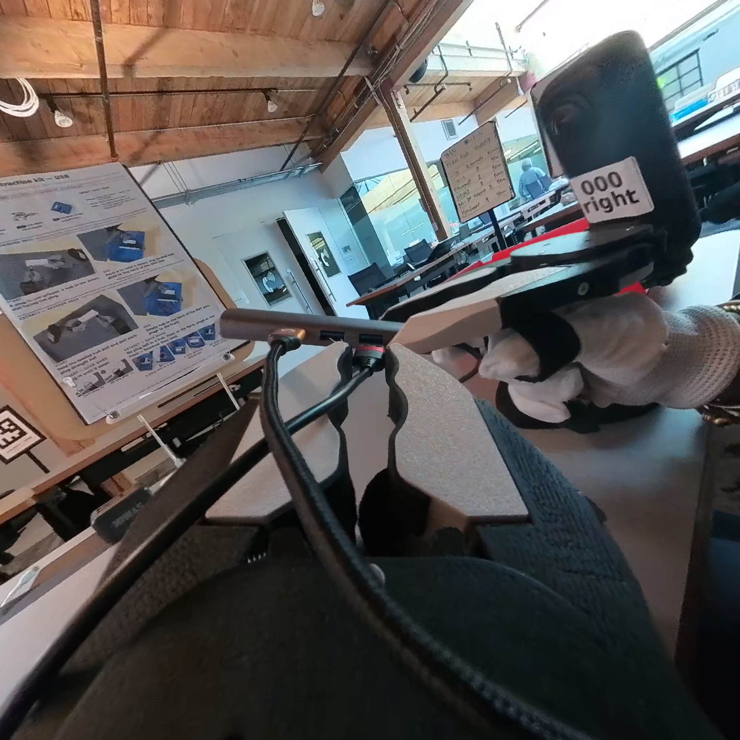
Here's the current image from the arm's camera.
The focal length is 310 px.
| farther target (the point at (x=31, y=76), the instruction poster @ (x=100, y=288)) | The point at (x=31, y=76) |
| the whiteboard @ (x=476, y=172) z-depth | 5ft |
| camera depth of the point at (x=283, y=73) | 11ft |
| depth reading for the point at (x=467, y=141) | 4ft |
